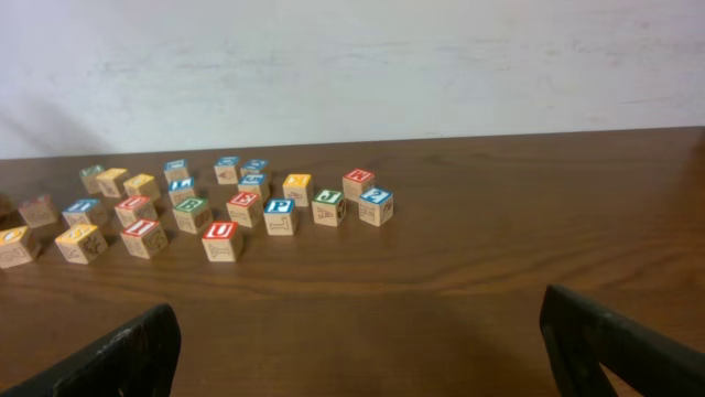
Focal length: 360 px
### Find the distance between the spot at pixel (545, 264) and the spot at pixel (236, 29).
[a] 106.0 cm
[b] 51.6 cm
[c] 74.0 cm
b

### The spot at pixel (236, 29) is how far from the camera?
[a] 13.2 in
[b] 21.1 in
b

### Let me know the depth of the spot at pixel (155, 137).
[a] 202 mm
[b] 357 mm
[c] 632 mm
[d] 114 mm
c

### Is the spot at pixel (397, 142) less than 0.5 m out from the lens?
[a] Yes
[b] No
b

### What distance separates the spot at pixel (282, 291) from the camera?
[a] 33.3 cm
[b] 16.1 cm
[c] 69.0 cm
a

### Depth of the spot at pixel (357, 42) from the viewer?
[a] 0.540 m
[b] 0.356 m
a

